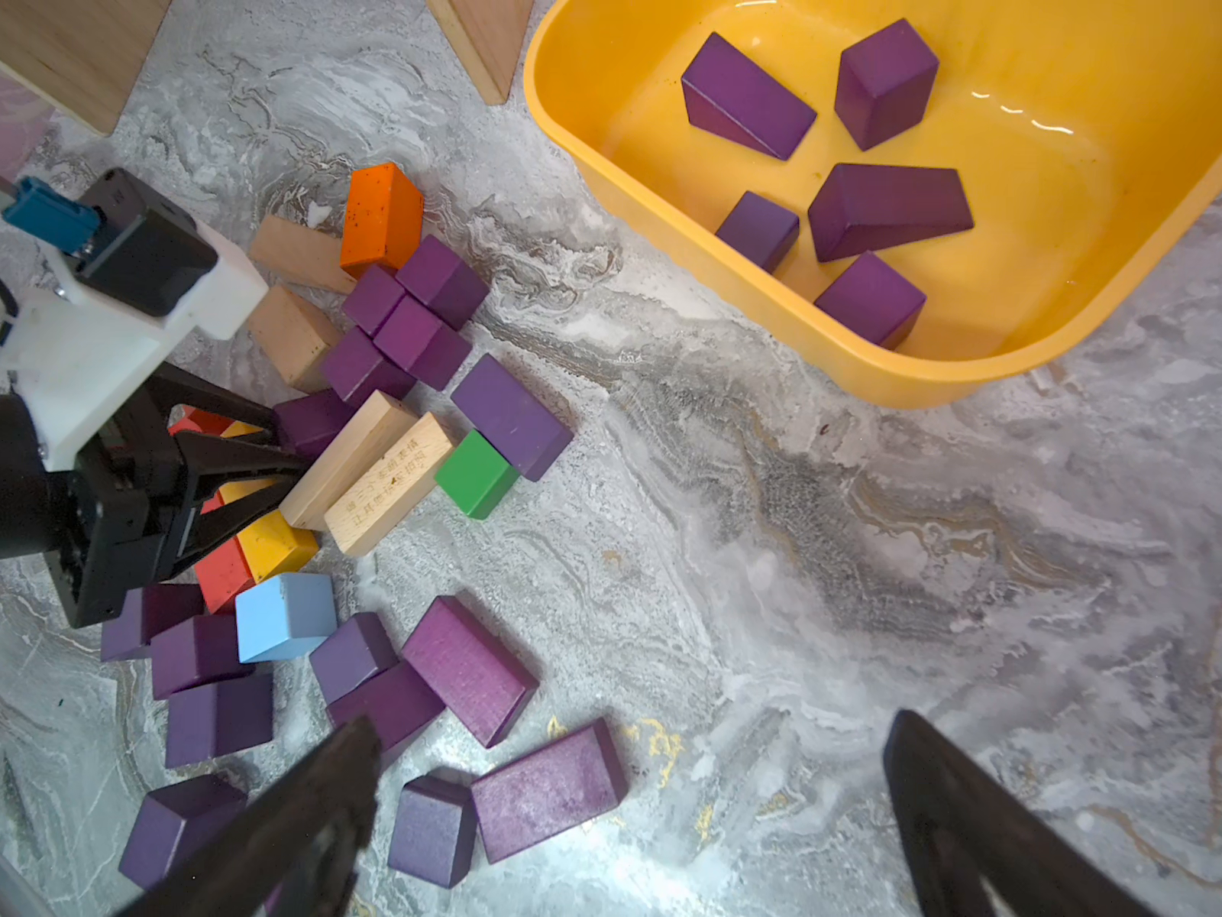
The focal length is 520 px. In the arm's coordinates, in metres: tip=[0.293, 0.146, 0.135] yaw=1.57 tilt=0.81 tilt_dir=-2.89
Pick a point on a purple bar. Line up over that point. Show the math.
Purple bar: pixel (483, 682)
Where the gripper would land: (704, 680)
Error right in the image ≈ -0.093 m
Error up in the image ≈ -0.002 m
Image right, in the arm's axes = (cos(yaw), sin(yaw)) = (cos(1.57), sin(1.57)) = (0.001, 1.000)
Image up, in the arm's axes = (-sin(yaw), cos(yaw)) = (-1.000, 0.001)
Move = error right * image right + error up * image up = -0.093 * (0.001, 1.000) + (-0.002) * (-1.000, 0.001) = (0.002, -0.093) m
Target = tip + move = (0.293, 0.146) + (0.002, -0.093) = (0.295, 0.053) m
Length of the move = sqrt(0.002^2 + (-0.093)^2) = 0.093 m
Lined up before moving (within 0.02 m)? 0.093 >= 0.02, so no
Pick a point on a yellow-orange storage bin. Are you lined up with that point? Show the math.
Yellow-orange storage bin: pixel (1099, 109)
Where the gripper would land: (704, 680)
Error right in the image ≈ 0.168 m
Error up in the image ≈ 0.201 m
Image right, in the arm's axes = (cos(yaw), sin(yaw)) = (cos(1.57), sin(1.57)) = (0.001, 1.000)
Image up, in the arm's axes = (-sin(yaw), cos(yaw)) = (-1.000, 0.001)
Move = error right * image right + error up * image up = 0.168 * (0.001, 1.000) + 0.201 * (-1.000, 0.001) = (-0.201, 0.168) m
Target = tip + move = (0.293, 0.146) + (-0.201, 0.168) = (0.092, 0.314) m
Length of the move = sqrt((-0.201)^2 + 0.168^2) = 0.262 m
Lined up (within 0.02 m)? 0.262 >= 0.02, so no
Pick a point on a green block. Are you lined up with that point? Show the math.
Green block: pixel (478, 475)
Where the gripper would land: (704, 680)
Error right in the image ≈ -0.102 m
Error up in the image ≈ 0.083 m
Image right, in the arm's axes = (cos(yaw), sin(yaw)) = (cos(1.57), sin(1.57)) = (0.001, 1.000)
Image up, in the arm's axes = (-sin(yaw), cos(yaw)) = (-1.000, 0.001)
Move = error right * image right + error up * image up = -0.102 * (0.001, 1.000) + 0.083 * (-1.000, 0.001) = (-0.083, -0.102) m
Target = tip + move = (0.293, 0.146) + (-0.083, -0.102) = (0.210, 0.044) m
Length of the move = sqrt((-0.083)^2 + (-0.102)^2) = 0.132 m
Lined up (within 0.02 m)? 0.132 >= 0.02, so no
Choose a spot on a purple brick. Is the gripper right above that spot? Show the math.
Purple brick: pixel (742, 106)
Where the gripper would land: (704, 680)
Error right in the image ≈ 0.033 m
Error up in the image ≈ 0.241 m
Image right, in the arm's axes = (cos(yaw), sin(yaw)) = (cos(1.57), sin(1.57)) = (0.001, 1.000)
Image up, in the arm's axes = (-sin(yaw), cos(yaw)) = (-1.000, 0.001)
Move = error right * image right + error up * image up = 0.033 * (0.001, 1.000) + 0.241 * (-1.000, 0.001) = (-0.241, 0.033) m
Target = tip + move = (0.293, 0.146) + (-0.241, 0.033) = (0.052, 0.179) m
Length of the move = sqrt((-0.241)^2 + 0.033^2) = 0.243 m
Lined up (within 0.02 m)? 0.243 >= 0.02, so no
